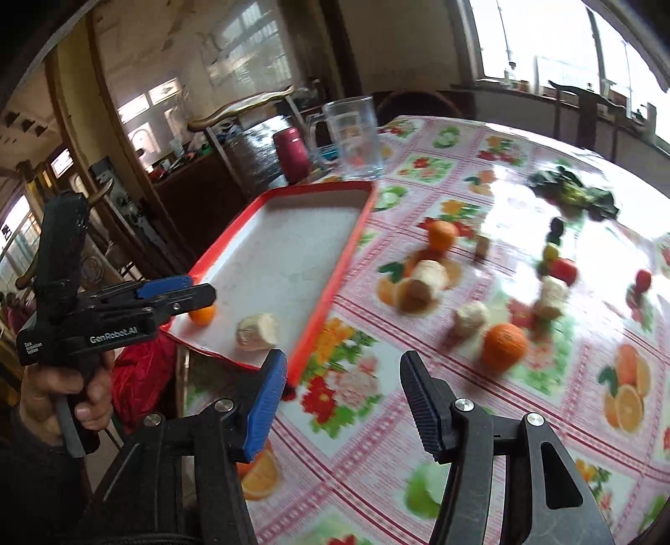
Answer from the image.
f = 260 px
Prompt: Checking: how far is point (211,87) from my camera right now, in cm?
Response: 100.0 cm

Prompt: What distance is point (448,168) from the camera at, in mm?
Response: 397 mm

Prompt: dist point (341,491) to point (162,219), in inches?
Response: 51.5 in

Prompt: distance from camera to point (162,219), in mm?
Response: 995 mm

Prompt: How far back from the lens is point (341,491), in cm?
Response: 13.4 cm

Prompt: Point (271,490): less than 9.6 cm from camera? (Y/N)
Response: N

